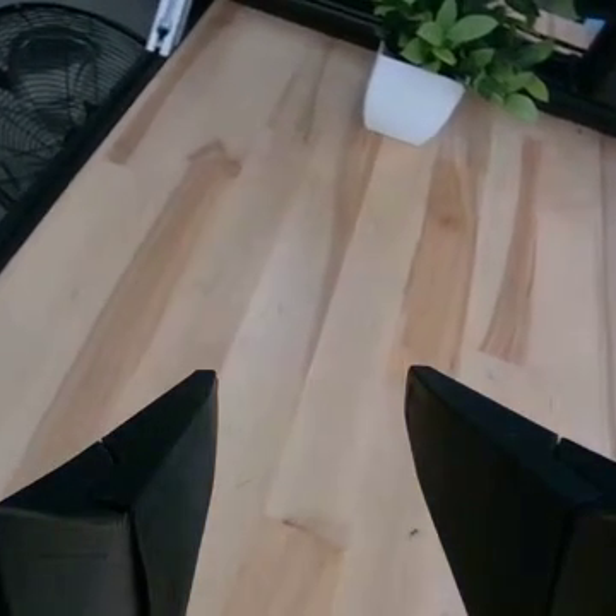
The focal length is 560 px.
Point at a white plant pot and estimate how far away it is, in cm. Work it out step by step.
Pixel: (413, 96)
Opposite edges: (368, 84), (445, 119)
Size in pixels = sqrt((445 - 368)^2 + (119 - 84)^2) = 85 px
Actual size: about 6.3 cm
Depth = focal length * actual size / size in pixels = 560 * 6.3 / 85 = 41.5 cm
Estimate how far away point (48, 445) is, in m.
0.276
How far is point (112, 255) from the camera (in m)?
0.343
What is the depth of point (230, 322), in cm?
33.2
